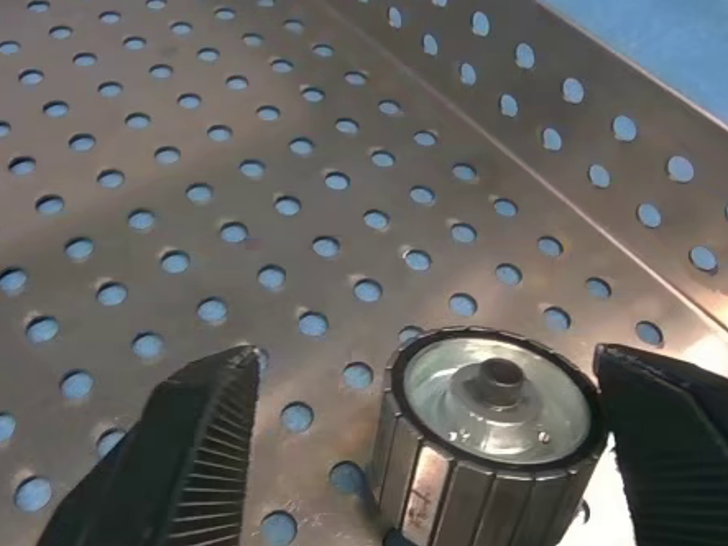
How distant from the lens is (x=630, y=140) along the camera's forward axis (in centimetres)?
15.8

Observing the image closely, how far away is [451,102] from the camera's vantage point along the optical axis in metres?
0.195

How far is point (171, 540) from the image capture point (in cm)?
6.1

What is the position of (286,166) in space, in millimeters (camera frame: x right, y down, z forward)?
(-20, -28, 174)

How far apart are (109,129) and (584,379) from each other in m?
0.138

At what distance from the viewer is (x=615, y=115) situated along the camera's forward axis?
0.521ft

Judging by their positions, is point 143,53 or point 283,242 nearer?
point 283,242

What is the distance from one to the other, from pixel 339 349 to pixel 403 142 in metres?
0.070

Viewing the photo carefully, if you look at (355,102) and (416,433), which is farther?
(355,102)

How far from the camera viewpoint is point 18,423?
0.126 m

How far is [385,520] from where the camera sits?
0.121 m

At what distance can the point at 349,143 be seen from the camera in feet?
0.597

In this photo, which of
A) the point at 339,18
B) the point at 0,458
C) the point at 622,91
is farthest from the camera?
the point at 339,18

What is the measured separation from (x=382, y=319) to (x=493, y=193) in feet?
0.168

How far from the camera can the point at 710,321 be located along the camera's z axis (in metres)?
0.156

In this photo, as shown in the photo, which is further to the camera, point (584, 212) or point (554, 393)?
point (584, 212)

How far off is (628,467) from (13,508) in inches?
4.16

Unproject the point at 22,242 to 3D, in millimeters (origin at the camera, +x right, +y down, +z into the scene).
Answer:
(-81, -7, 152)

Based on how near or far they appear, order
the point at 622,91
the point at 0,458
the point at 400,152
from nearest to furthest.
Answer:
the point at 0,458 < the point at 622,91 < the point at 400,152

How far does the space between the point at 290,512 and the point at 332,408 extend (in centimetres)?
2.3

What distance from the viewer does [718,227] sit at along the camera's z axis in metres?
0.148

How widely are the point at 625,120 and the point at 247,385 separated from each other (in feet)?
0.371

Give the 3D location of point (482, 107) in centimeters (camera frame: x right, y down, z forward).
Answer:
(3.3, -4.6, 18.6)
